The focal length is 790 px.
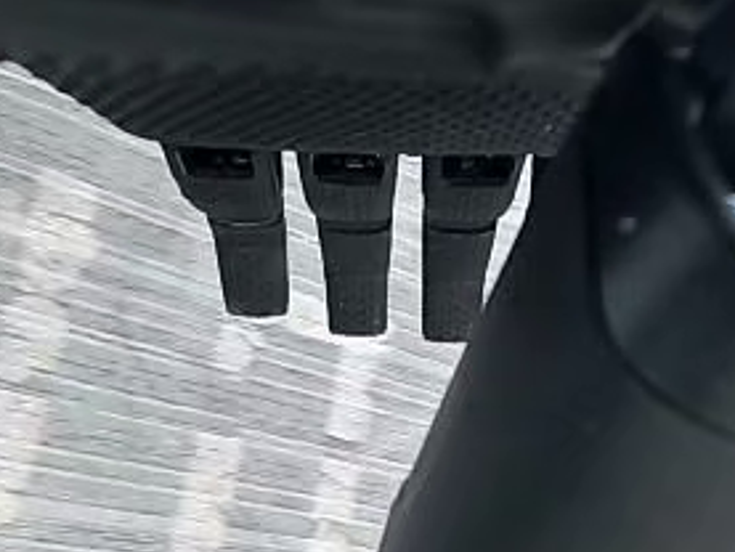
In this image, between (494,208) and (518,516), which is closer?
(518,516)

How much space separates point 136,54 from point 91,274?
606 millimetres

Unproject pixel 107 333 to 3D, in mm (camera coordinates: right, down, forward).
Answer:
(-200, 45, 631)

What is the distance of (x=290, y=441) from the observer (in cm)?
68.5

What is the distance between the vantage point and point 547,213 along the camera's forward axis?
55 mm

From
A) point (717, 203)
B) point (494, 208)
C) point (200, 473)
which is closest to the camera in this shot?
point (717, 203)

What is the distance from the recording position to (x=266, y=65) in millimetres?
64

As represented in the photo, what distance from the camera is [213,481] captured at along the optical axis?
2.108 feet

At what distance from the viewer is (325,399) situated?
2.330ft

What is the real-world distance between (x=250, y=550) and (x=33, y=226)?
0.993 feet

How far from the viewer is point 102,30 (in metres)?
0.059

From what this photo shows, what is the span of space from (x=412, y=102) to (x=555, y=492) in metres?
0.039

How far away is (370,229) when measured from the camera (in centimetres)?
13.2

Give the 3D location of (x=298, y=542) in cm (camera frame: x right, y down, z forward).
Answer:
(-5.8, 22.9, 66.4)

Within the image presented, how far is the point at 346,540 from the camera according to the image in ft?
2.251

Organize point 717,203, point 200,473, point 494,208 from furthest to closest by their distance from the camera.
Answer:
point 200,473 → point 494,208 → point 717,203

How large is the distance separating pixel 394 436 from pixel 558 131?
68.1 centimetres

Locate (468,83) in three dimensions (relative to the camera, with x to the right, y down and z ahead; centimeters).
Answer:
(0.8, -1.5, 6.5)

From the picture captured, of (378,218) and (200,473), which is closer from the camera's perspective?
(378,218)

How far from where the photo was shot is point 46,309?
612 mm

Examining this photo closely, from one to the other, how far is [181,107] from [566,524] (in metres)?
0.053
